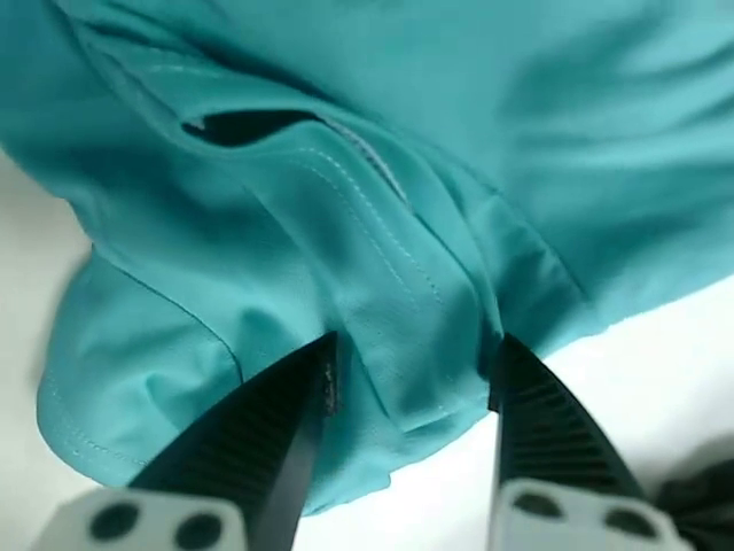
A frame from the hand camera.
Tell me the distance between the teal shirt seen at (343, 171) and the surface at (184, 504). Give it in millimeters.
82 mm
From the camera's viewpoint, is the teal shirt seen at (343, 171) closer in than the surface at (513, 428)?
no
Say the depth of the surface at (298, 332). Give it in millimeters.
146 mm
Is the surface at (184, 504) in excess of 47 mm from the lens?
yes
Less than 60 mm from the camera: is that where the surface at (246, 72) is?
no
Depth check: is the surface at (643, 520) in front of the surface at (36, 302) from the camera's point of view?
yes
please estimate depth for the surface at (228, 425)
Give it in millimeters.
97 mm
